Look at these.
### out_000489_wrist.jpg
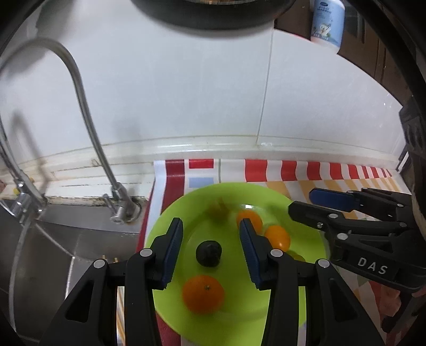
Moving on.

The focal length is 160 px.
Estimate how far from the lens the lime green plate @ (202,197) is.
22.6cm
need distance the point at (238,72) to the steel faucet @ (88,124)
20.1cm
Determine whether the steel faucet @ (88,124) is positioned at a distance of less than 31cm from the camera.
Yes
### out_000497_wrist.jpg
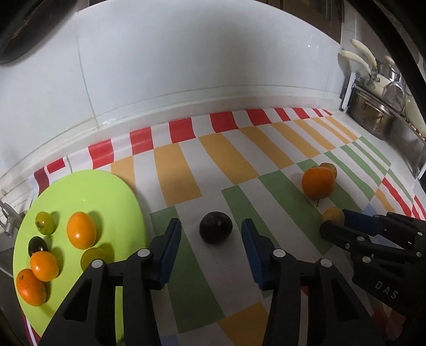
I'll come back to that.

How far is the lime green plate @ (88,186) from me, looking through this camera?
15.7cm
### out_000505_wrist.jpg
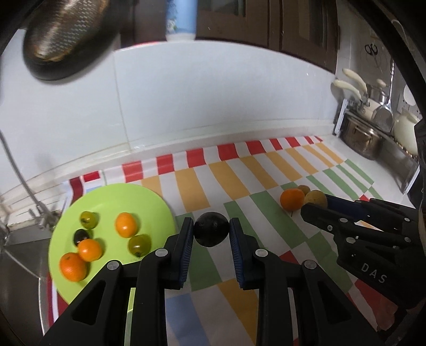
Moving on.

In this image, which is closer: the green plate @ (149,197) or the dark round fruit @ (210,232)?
The dark round fruit
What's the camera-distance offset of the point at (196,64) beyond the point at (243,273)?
18.0cm
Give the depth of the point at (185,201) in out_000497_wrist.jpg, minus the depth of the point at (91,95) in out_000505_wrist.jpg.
-3.9cm
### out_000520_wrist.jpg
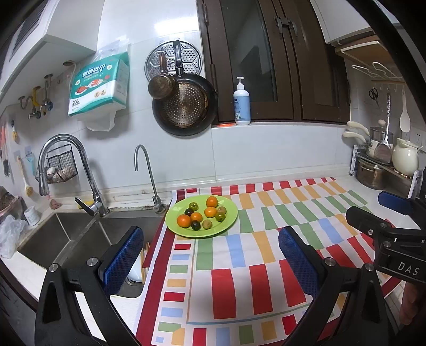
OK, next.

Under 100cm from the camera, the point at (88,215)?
Yes
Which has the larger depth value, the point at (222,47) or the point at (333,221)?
The point at (222,47)
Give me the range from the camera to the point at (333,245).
30.0cm
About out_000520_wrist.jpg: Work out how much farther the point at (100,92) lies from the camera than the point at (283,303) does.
17.6cm
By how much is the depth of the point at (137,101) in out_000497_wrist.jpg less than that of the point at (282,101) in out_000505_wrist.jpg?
15.6cm
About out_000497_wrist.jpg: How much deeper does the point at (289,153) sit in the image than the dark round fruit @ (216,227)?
9.9cm
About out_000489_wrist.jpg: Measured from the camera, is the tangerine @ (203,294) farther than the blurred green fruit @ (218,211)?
No
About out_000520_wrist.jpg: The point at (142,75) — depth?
47.6cm
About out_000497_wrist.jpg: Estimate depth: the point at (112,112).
20.4cm
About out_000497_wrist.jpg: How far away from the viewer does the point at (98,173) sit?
16.5cm
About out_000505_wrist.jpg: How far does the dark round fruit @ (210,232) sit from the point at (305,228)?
18.4cm
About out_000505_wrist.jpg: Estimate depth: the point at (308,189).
25.1cm
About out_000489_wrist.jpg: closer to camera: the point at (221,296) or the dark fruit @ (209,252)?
The point at (221,296)
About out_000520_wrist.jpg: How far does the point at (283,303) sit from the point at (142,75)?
76.8cm
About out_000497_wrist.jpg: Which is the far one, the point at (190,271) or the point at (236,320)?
The point at (190,271)
